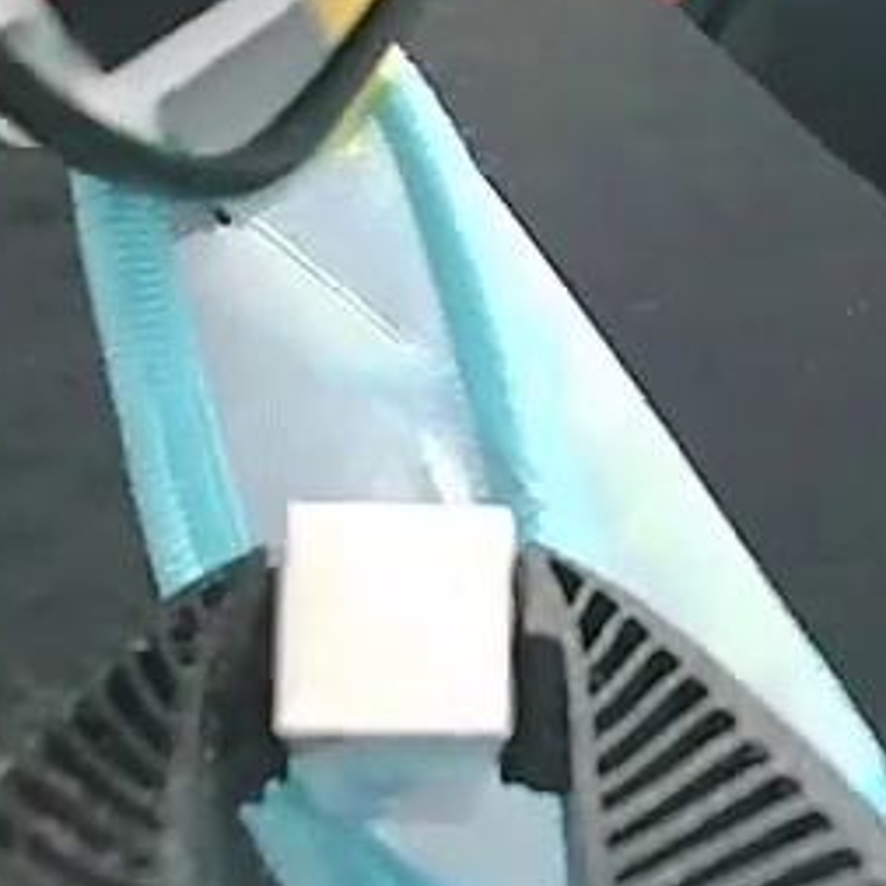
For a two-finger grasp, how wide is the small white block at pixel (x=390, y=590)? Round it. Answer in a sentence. The estimated width of the small white block at pixel (x=390, y=590) is 0.02 meters.
